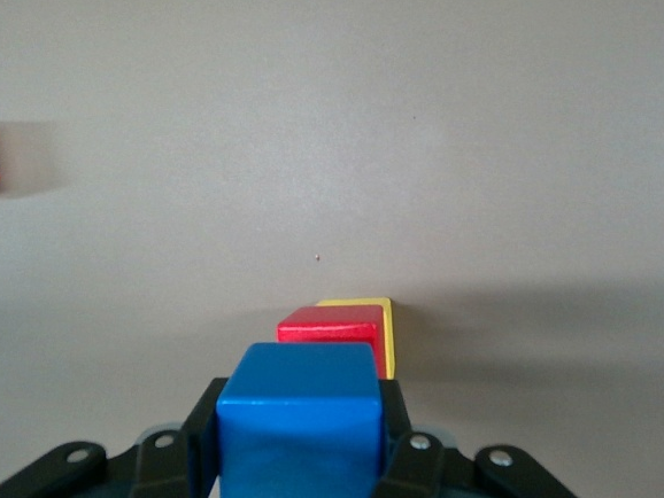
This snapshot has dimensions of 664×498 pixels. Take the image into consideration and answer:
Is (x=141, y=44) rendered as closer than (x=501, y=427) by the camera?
No

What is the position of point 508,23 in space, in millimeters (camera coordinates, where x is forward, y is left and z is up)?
(279, -113, 145)

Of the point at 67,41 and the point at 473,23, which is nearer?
the point at 473,23

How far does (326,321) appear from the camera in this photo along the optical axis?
20.9 cm

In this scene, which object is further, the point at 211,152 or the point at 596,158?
the point at 211,152

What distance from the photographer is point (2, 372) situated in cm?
35.4

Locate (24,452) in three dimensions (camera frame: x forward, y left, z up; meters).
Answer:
(0.356, 0.244, -0.162)

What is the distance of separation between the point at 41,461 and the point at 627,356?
1.025ft

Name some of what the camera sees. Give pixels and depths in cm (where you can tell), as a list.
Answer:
- blue block (299, 432): 12.4 cm
- red block (331, 323): 20.7 cm
- yellow block (390, 343)

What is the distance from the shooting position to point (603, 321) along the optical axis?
11.09 inches

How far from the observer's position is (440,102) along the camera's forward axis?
0.949 ft

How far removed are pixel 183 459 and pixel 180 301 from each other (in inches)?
9.11

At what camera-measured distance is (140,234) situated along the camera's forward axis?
328 mm

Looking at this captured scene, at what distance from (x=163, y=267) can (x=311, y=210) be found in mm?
118

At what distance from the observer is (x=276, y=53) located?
0.994 feet

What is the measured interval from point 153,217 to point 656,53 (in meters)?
0.349

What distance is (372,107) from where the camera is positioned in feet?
0.969

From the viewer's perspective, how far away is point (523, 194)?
0.935 feet
